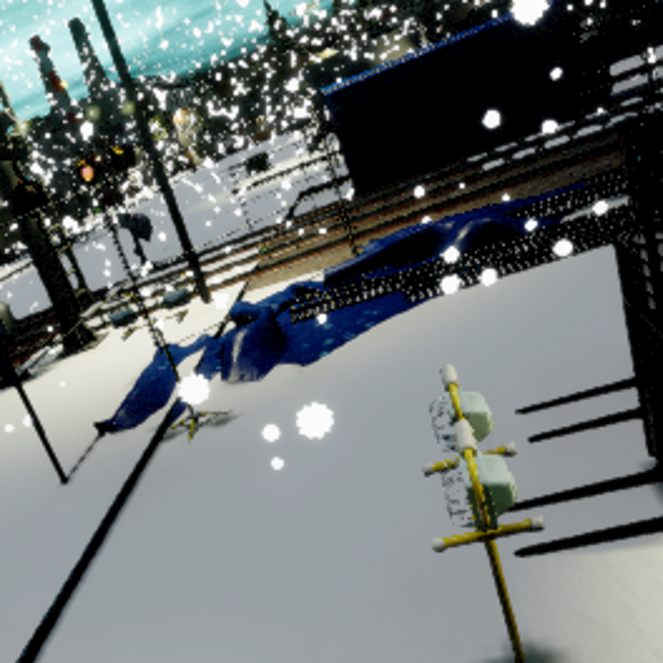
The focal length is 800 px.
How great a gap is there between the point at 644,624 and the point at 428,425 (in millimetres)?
3669

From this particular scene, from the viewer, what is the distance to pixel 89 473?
9.33 m

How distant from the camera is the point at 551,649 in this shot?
4.55 meters

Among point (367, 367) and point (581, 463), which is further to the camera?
point (367, 367)

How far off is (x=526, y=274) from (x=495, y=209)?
3.77 metres

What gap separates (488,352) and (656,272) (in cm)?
415

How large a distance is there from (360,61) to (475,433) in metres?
62.6

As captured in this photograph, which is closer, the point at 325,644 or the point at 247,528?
the point at 325,644

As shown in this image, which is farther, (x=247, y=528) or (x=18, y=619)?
(x=247, y=528)

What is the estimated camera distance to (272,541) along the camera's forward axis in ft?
21.9

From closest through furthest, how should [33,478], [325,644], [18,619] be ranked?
1. [325,644]
2. [18,619]
3. [33,478]

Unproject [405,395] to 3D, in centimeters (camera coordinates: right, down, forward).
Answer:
(76, 76, 905)

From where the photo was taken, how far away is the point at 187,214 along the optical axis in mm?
45869

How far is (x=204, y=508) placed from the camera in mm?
7742

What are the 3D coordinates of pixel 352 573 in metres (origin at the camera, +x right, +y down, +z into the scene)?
(0.15, 1.81, 5.85)

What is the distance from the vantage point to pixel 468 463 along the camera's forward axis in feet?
10.2

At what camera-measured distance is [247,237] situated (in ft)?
80.7

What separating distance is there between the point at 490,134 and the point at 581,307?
21.2 ft

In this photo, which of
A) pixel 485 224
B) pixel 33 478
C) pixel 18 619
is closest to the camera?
pixel 18 619

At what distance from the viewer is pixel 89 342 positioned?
56.9ft

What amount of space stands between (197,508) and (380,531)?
225cm

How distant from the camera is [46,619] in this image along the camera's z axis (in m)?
6.23

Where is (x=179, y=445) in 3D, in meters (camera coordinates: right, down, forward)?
(-1.90, 1.44, 9.74)
